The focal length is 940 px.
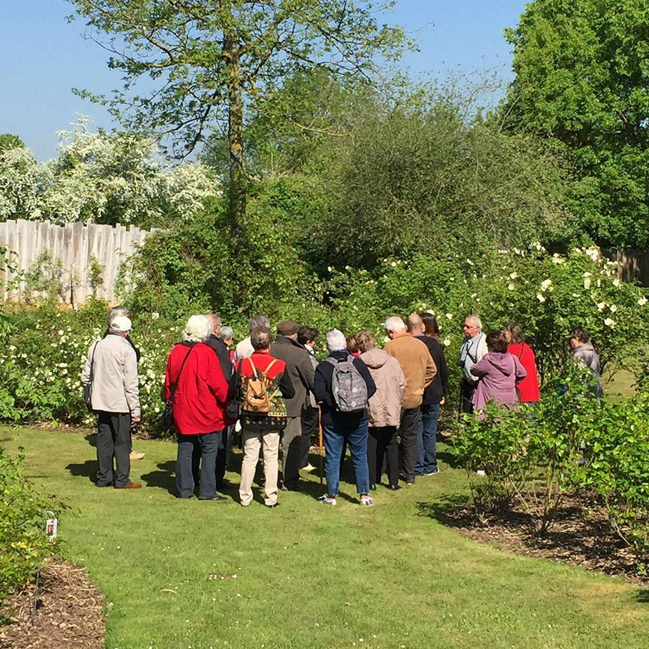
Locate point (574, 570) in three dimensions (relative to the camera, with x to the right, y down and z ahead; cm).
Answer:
(192, 189, 721)

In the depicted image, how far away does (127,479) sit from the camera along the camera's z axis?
32.5 feet

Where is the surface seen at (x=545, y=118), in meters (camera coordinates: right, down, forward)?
(8.17, -7.63, 34.75)

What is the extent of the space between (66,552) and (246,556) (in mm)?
1409

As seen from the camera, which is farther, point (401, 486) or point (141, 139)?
point (141, 139)

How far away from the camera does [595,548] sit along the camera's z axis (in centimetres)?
780

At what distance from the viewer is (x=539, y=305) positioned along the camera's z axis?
1297cm

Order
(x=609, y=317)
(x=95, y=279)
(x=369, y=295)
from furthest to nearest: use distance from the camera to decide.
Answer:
(x=95, y=279) → (x=369, y=295) → (x=609, y=317)

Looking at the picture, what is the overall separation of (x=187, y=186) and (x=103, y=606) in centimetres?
2765

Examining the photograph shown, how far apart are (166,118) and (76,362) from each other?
7177mm

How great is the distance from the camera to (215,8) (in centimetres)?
1756

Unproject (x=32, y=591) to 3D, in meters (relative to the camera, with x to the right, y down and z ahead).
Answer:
(-1.86, 1.69, 5.97)

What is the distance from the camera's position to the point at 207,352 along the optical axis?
923 centimetres

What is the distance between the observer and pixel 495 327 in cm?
1334

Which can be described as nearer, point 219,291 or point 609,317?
point 609,317

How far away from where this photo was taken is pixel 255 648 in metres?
5.62

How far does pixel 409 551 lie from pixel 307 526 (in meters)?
1.12

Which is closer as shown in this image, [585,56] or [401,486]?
[401,486]

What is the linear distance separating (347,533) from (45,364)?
664cm

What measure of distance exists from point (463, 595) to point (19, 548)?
312cm

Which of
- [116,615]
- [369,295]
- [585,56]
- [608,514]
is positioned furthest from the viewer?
[585,56]

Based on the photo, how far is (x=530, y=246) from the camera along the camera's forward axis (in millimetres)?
15531

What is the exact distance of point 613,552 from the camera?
7648 millimetres
